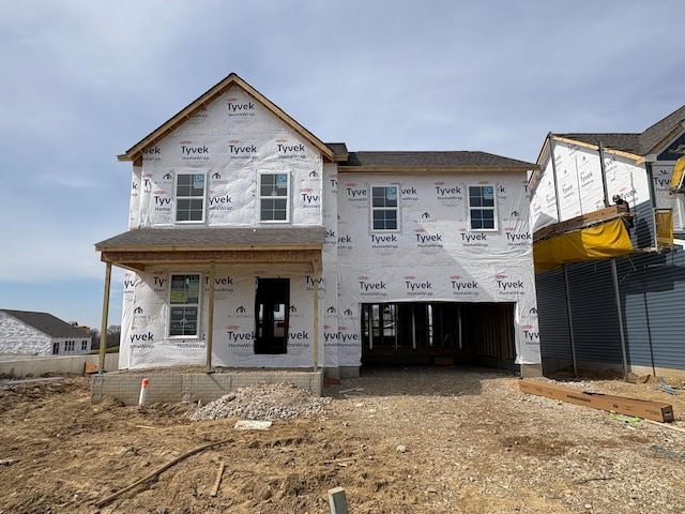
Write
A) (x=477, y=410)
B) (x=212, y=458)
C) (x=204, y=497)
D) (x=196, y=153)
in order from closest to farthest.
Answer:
(x=204, y=497)
(x=212, y=458)
(x=477, y=410)
(x=196, y=153)

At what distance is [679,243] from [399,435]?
1088 cm

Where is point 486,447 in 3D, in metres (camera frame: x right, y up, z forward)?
(2.40, -3.17, 6.98)

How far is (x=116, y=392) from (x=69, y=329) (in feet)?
146

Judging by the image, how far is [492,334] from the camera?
53.0 feet

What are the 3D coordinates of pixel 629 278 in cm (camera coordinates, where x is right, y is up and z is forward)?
(971, -74, 1413)

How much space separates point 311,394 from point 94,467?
204 inches

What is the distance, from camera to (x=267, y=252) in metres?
11.3

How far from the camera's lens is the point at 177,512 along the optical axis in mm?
5000

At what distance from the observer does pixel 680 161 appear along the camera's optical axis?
42.5ft

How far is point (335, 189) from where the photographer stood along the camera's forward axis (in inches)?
550

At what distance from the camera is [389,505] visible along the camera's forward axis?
4.93 m

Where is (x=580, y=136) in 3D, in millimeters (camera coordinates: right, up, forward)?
(9835, 4973, 17266)

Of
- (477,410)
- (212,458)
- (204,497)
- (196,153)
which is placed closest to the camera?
(204,497)

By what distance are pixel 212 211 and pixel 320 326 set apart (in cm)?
508

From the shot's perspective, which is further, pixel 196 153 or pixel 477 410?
pixel 196 153

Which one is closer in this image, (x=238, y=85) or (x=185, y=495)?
(x=185, y=495)

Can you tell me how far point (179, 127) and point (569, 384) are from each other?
1485cm

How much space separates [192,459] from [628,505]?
594 cm

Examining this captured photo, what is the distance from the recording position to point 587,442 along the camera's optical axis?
282 inches

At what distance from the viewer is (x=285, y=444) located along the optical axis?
7336mm

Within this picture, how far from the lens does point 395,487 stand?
213 inches

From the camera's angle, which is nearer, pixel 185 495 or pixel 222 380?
pixel 185 495
